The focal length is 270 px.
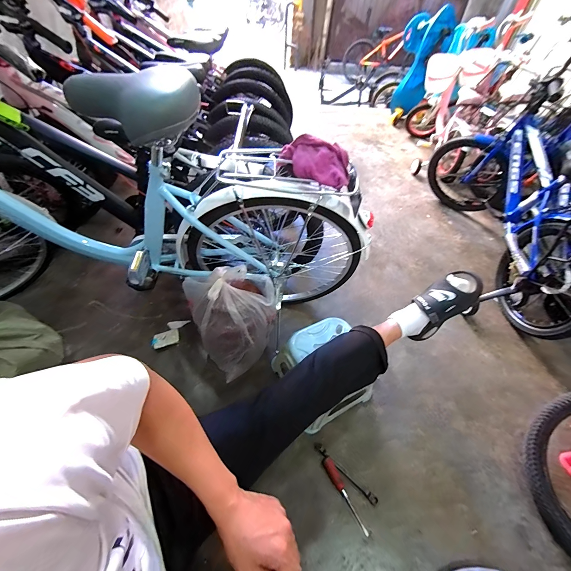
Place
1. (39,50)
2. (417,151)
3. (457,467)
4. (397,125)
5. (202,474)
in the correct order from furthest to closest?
(397,125) → (417,151) → (39,50) → (457,467) → (202,474)

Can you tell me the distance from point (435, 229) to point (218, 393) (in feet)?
4.776

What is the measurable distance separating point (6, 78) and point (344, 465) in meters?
1.559

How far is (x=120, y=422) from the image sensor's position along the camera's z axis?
0.217 metres

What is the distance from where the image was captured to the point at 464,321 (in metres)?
1.129

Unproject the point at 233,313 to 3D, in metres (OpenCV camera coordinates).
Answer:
(-0.142, 0.076, 0.749)

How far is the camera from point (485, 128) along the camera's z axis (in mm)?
1602

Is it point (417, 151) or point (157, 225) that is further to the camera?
point (417, 151)

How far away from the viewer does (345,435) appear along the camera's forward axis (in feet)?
2.842

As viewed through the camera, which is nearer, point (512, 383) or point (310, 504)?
point (310, 504)

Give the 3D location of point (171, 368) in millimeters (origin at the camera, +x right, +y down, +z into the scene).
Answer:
(-404, 295, 965)

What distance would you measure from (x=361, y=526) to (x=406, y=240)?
126.6cm

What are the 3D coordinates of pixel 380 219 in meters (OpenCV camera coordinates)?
(0.550, -0.381, 1.570)

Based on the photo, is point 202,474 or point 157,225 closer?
point 202,474

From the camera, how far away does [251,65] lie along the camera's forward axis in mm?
1624

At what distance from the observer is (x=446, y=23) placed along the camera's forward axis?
196.6 centimetres

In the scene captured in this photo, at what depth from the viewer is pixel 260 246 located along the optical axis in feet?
3.079

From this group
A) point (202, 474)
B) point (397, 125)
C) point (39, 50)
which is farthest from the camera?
point (397, 125)

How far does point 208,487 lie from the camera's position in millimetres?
363

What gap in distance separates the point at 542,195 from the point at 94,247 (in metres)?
1.605

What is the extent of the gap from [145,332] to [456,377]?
1.187m

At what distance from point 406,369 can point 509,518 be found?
0.461m

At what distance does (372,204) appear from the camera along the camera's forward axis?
1688 millimetres
